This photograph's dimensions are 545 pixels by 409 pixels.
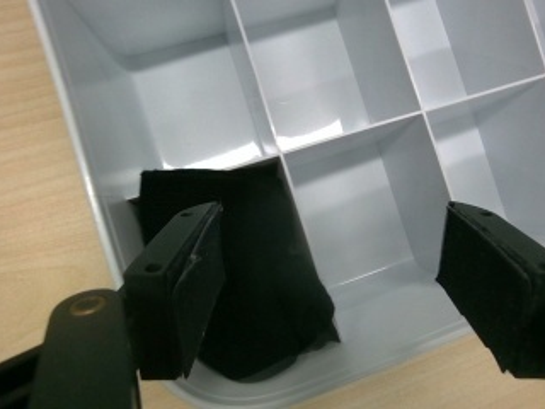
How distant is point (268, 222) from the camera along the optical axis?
13.9 centimetres

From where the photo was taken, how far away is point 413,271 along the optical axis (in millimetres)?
189

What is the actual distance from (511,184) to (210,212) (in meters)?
0.18

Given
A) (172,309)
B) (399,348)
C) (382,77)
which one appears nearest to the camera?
(172,309)

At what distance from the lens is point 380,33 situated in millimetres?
160

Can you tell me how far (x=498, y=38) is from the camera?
0.17 meters

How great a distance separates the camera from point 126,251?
123 mm

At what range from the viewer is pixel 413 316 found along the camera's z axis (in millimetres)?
143

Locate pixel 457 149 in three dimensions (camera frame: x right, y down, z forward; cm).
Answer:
(10.6, -3.2, 20.4)

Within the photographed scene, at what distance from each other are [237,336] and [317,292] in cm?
3.3

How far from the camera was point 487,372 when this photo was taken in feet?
0.67

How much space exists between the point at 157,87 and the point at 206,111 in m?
0.03

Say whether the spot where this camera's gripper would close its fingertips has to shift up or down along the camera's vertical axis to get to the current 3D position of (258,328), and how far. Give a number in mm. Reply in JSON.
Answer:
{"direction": "down", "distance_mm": 37}

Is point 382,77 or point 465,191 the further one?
point 465,191

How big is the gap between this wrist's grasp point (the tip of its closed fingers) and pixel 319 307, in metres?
0.04

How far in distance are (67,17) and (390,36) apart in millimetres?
126

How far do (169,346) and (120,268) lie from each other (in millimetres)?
51

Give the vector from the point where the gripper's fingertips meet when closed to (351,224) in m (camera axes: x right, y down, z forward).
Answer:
(0.026, 0.003, 0.085)

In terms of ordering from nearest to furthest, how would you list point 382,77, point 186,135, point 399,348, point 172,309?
point 172,309
point 399,348
point 382,77
point 186,135

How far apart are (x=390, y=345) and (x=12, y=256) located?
0.585 ft

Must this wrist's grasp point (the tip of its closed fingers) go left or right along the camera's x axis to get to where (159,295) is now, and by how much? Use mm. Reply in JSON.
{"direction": "left", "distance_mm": 37}

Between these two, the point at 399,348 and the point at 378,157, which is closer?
the point at 399,348

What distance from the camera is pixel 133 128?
0.18 metres

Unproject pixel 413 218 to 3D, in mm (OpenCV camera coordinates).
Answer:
(72, 7, 185)

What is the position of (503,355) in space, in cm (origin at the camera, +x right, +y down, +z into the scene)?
(4.6, 3.0, 7.1)

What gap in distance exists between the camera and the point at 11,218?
0.19 metres

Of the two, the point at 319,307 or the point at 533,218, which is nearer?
the point at 319,307
